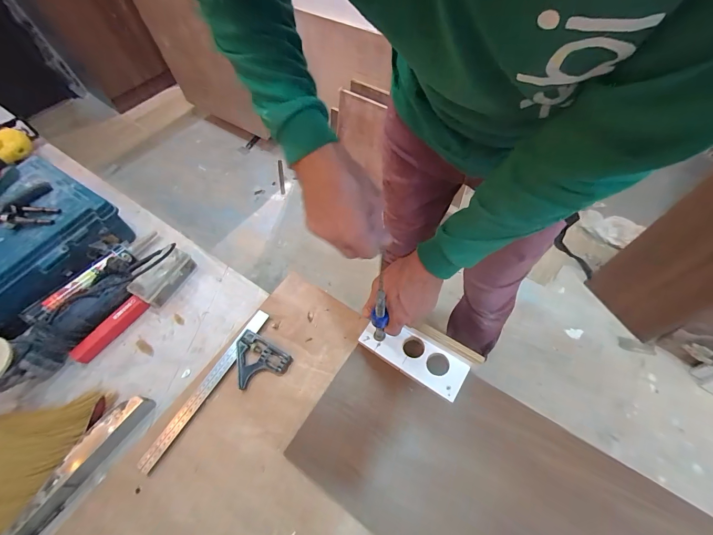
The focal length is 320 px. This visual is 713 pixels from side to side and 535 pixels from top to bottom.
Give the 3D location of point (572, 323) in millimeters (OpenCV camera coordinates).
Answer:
(802, 207, 1188)

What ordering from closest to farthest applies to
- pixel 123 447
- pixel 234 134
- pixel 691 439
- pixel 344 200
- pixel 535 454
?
pixel 344 200 < pixel 535 454 < pixel 123 447 < pixel 691 439 < pixel 234 134

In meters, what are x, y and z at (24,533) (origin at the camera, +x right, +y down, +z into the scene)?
(-0.498, 0.398, 0.480)

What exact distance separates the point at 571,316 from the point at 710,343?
0.360 m

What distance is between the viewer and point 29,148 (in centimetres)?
96.5

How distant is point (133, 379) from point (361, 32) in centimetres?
134.0

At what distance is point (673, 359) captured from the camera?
3.565 ft

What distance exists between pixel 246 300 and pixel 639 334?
4.373ft

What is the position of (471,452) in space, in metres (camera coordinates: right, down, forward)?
(0.181, 0.291, 0.503)

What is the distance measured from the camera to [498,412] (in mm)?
527

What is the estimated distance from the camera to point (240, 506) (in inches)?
18.93

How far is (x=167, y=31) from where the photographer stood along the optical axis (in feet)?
5.133

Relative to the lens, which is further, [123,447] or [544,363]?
[544,363]

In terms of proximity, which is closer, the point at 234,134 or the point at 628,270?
the point at 628,270

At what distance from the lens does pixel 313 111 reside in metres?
0.329

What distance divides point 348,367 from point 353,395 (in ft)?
0.154

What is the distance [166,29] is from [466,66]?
6.288 feet

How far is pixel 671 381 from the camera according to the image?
105.7 centimetres

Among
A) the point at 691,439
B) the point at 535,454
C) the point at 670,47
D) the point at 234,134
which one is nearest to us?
the point at 670,47

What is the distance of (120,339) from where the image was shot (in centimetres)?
66.1

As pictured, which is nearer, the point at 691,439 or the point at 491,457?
the point at 491,457

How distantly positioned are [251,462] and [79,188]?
2.360 ft

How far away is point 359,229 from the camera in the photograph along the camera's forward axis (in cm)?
35.7
